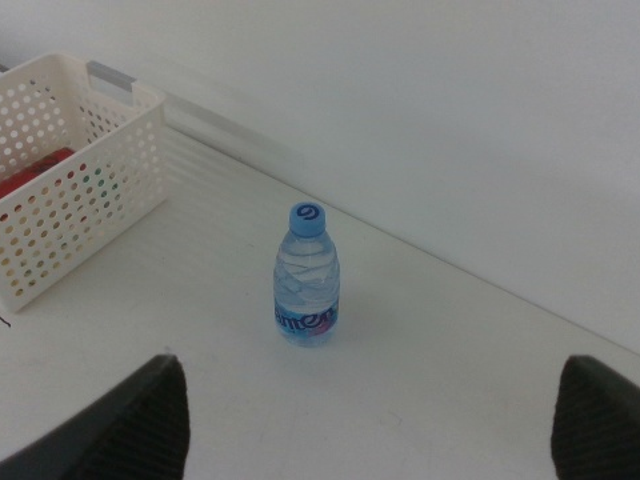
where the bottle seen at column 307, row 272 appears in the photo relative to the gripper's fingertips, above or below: above
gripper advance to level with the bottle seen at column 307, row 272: 400 millimetres
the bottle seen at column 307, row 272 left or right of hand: left
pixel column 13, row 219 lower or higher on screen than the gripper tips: higher
